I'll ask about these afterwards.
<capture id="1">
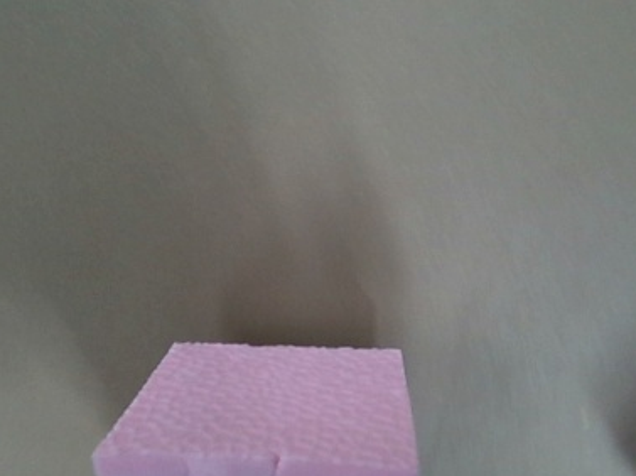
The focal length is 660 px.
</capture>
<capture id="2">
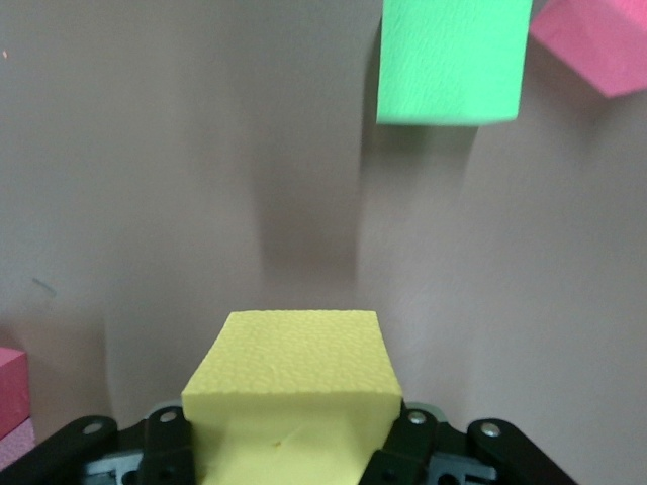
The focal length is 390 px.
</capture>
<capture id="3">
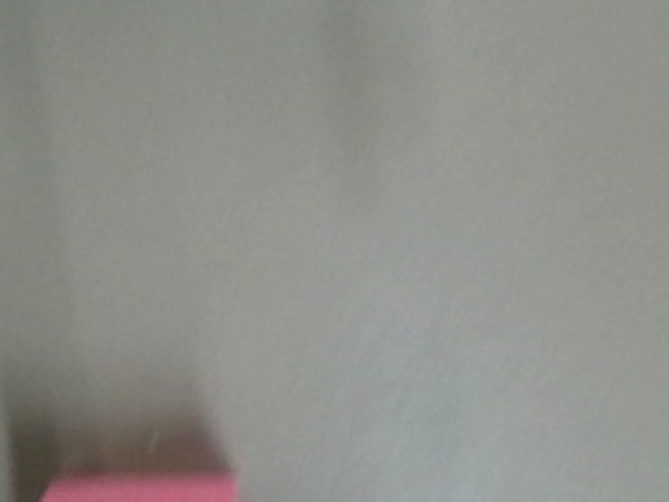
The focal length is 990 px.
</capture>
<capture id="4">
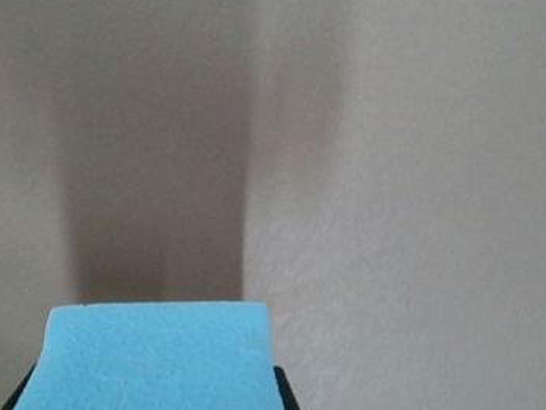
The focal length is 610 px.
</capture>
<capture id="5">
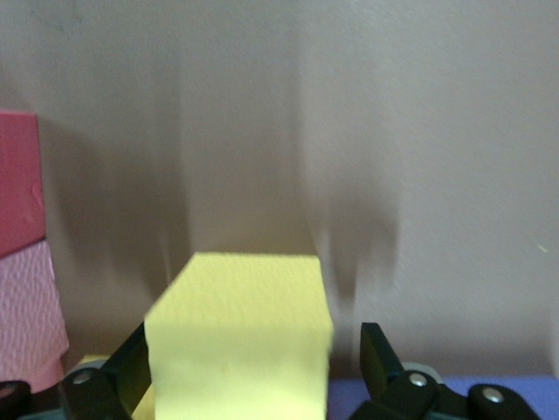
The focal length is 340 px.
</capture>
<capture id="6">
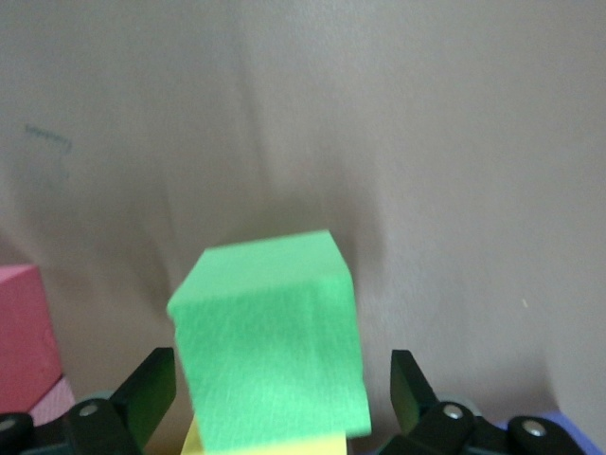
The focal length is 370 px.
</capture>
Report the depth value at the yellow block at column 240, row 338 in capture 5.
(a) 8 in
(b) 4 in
(b) 4 in
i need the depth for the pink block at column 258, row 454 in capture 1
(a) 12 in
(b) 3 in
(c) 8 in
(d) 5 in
(d) 5 in
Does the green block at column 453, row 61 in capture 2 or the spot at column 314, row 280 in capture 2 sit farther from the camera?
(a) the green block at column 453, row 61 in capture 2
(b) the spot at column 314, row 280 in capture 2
(b) the spot at column 314, row 280 in capture 2
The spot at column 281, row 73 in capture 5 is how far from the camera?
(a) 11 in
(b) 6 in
(b) 6 in
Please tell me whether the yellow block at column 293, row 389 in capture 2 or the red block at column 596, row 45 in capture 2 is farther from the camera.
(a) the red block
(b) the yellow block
(a) the red block
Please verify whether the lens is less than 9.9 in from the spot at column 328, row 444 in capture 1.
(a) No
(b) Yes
(b) Yes
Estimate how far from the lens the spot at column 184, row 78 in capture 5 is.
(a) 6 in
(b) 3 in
(a) 6 in
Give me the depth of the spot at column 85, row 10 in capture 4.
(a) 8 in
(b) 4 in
(a) 8 in
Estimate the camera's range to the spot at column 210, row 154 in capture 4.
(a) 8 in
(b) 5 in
(a) 8 in
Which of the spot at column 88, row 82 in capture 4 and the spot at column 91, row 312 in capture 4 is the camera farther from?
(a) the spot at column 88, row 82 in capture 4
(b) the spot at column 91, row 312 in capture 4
(a) the spot at column 88, row 82 in capture 4
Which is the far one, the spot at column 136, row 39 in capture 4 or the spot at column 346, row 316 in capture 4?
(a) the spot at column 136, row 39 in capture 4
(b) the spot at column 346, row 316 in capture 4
(b) the spot at column 346, row 316 in capture 4
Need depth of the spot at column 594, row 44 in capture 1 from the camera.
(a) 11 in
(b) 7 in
(b) 7 in
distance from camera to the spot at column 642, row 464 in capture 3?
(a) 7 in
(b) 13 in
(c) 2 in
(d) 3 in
(b) 13 in
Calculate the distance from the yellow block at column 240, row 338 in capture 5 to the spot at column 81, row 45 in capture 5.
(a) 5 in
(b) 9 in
(a) 5 in
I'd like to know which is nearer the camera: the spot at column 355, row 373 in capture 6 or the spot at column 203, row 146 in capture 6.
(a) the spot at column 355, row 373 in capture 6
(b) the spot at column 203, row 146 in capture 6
(a) the spot at column 355, row 373 in capture 6
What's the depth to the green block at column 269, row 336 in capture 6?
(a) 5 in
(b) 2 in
(a) 5 in
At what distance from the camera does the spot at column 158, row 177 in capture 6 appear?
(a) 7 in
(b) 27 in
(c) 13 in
(a) 7 in
